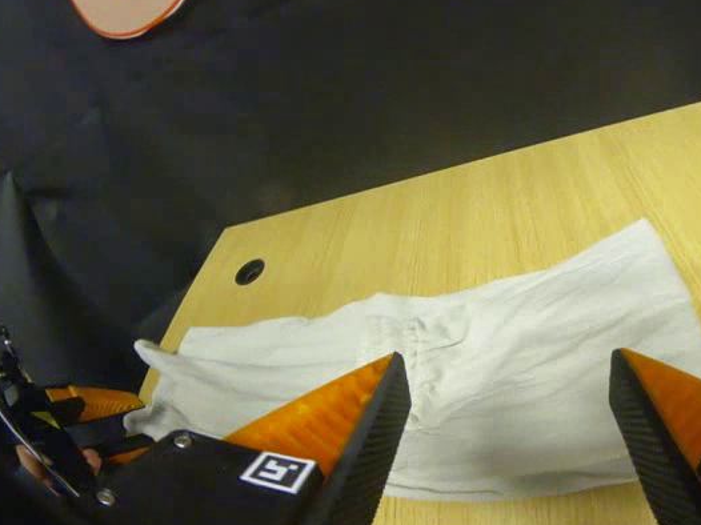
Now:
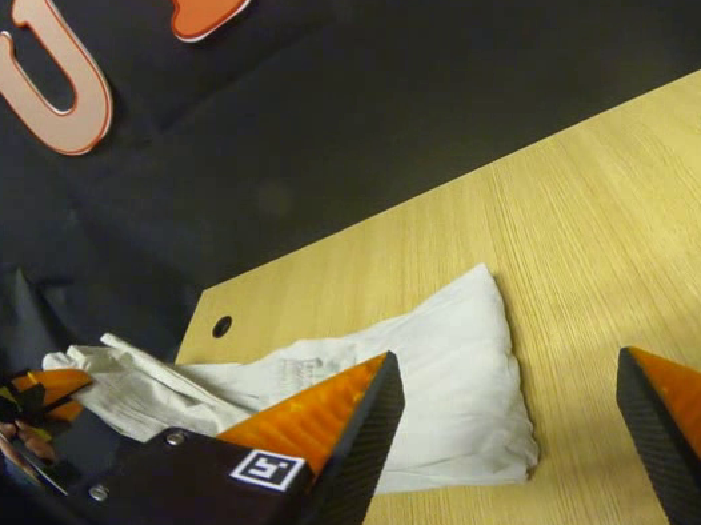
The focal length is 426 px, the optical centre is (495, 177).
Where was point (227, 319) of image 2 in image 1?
[257, 263]
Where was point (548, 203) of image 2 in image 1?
[685, 172]
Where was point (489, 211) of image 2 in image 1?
[617, 173]
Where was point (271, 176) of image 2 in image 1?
[368, 97]
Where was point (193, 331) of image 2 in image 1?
[208, 274]
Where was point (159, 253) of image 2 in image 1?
[189, 175]
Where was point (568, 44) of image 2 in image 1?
out of view
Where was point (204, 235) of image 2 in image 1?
[255, 158]
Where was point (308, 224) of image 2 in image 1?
[389, 163]
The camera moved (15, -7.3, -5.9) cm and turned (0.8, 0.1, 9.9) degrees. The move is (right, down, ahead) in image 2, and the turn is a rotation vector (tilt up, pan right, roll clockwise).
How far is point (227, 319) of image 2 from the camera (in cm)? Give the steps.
Same point in image 1: (257, 263)
Lens distortion: too large to triangulate
Depth by eye: about 60.7 cm
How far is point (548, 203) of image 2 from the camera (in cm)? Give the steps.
Same point in image 1: (685, 172)
Lens distortion: too large to triangulate
Depth by eye: about 51.7 cm
